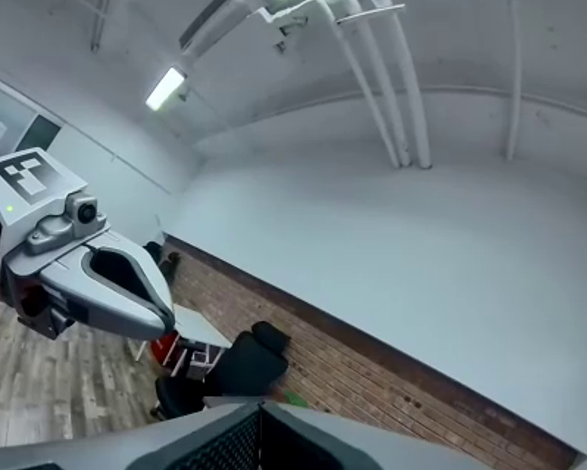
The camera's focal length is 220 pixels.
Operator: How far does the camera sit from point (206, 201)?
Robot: Roughly 326 cm.
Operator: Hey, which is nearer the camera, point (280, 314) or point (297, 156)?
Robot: I'd say point (280, 314).
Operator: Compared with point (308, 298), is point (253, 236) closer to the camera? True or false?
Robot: false
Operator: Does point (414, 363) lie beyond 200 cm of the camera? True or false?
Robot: false
